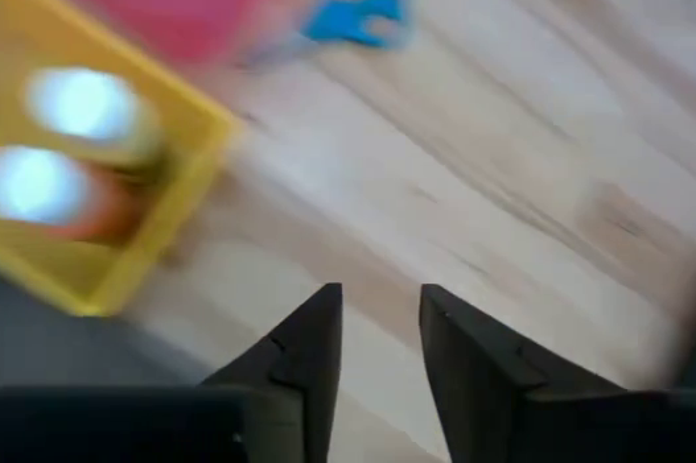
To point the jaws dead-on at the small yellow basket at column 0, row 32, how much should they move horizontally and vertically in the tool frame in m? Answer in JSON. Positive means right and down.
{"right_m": -0.196, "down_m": -0.074}
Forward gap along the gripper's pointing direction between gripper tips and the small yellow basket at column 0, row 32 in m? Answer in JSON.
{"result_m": 0.157}
